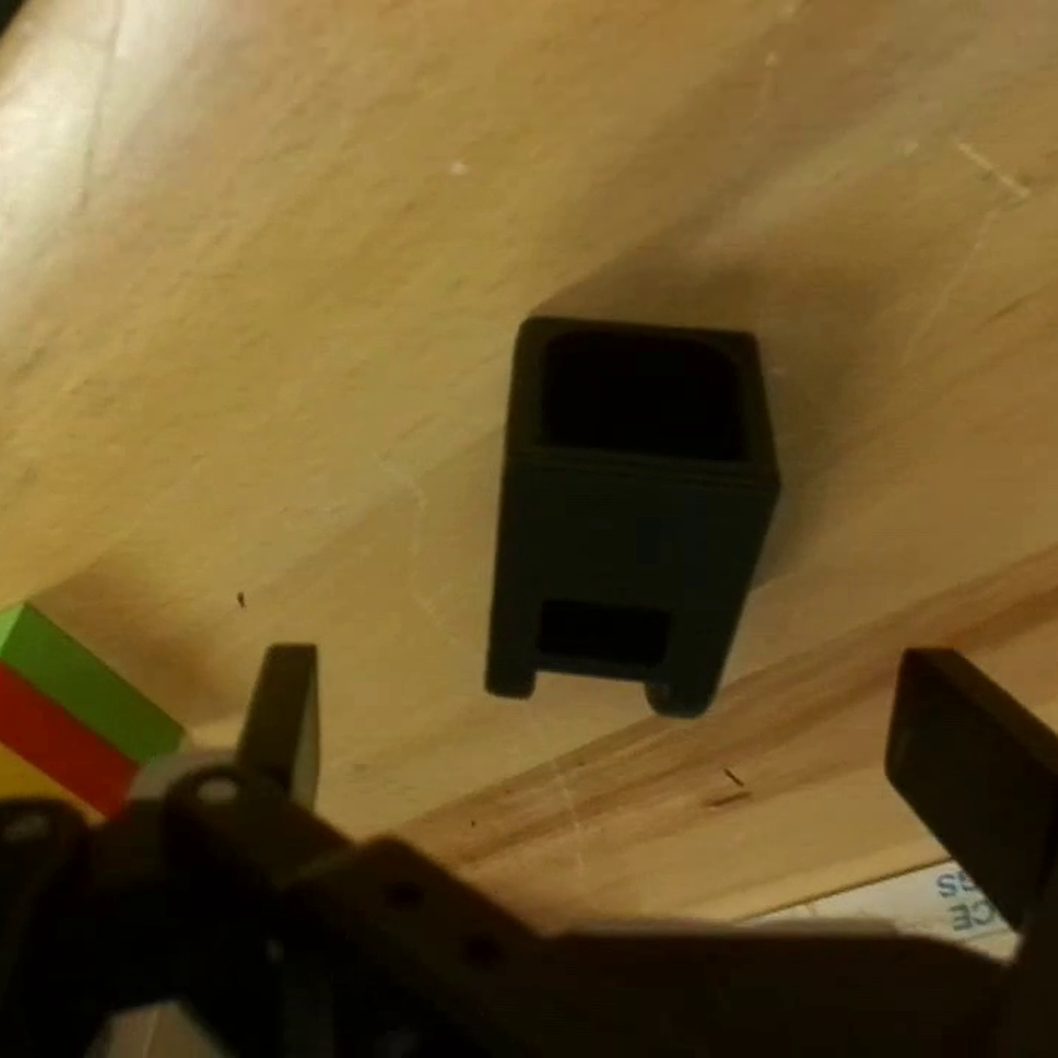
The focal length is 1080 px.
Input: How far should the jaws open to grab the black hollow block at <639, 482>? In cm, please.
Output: 4.3 cm
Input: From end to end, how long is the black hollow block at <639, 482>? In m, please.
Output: 0.065 m
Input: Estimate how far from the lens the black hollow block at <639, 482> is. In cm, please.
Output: 17.3 cm
